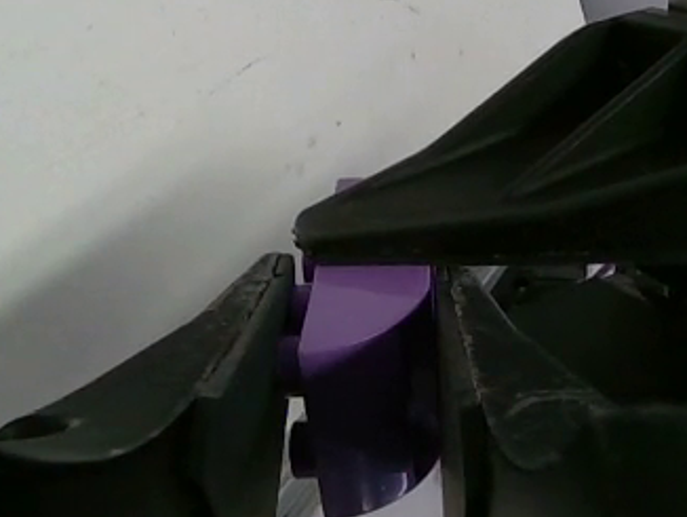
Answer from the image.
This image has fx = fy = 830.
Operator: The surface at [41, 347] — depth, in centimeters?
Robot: 30
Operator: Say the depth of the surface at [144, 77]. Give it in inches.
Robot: 13
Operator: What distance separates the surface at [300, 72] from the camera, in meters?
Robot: 0.40
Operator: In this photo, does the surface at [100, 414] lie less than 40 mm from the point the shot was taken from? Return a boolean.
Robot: false
